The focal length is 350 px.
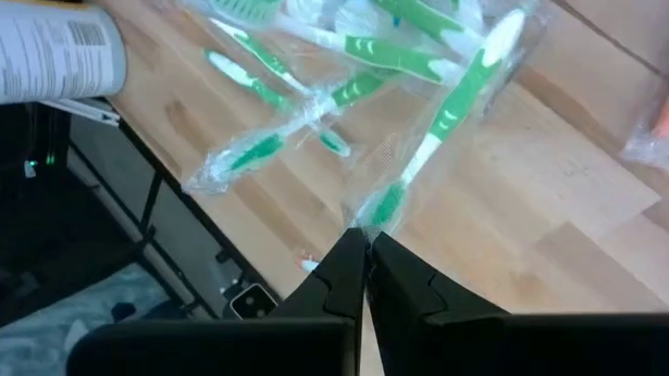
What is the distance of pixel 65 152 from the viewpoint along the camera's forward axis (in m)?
0.605

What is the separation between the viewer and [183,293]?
2.225 m

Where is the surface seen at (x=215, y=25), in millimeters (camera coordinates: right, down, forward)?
(-113, -154, 335)

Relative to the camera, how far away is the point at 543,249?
24.0 cm

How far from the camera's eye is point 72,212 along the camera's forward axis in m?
2.274

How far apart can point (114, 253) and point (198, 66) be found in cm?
229.0

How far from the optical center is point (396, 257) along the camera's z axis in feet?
0.282

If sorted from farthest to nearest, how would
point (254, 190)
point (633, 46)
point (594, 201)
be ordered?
1. point (254, 190)
2. point (594, 201)
3. point (633, 46)

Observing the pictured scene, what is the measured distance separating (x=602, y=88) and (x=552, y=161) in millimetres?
48

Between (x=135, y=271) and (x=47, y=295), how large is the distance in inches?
17.46

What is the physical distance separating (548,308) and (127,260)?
249.1cm

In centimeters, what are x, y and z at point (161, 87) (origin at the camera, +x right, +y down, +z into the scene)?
(-19.8, -11.5, 40.5)

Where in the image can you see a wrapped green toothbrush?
(442, 118)

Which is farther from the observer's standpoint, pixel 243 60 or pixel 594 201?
pixel 243 60

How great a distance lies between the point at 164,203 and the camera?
203.6 cm

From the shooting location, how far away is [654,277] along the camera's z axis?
21.1 centimetres

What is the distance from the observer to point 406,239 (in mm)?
295

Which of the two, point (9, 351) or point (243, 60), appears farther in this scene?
point (9, 351)
